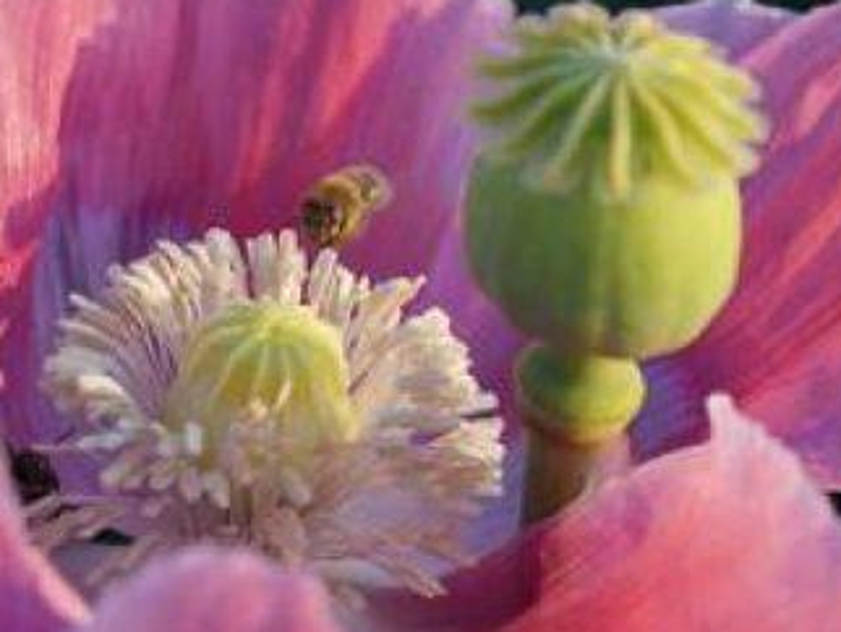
Q: How much jaw opening does the green seed pod seen at (x=609, y=181) require? Use centimetres. Tell me briefly.
A: About 2.9 centimetres across.
Q: What's the minimum gripper opening that fits around the green stem seen at (x=573, y=421)? Use centimetres. Tell me briefly.
A: About 1.0 centimetres across.
Q: Please report the distance between the lens and the cluster of stamen seen at (x=270, y=419). Use centimetres. Answer in a sentence.
A: It's roughly 49.8 centimetres from the lens.
Q: In the real world, how long is the cluster of stamen seen at (x=270, y=419)? Use centimetres. Tell me briefly.
A: around 4.5 centimetres
Q: From where this photo was taken, how far away is the green stem seen at (x=573, y=421)? Use centimetres. Tell me briefly.
A: 45.3 centimetres or so.
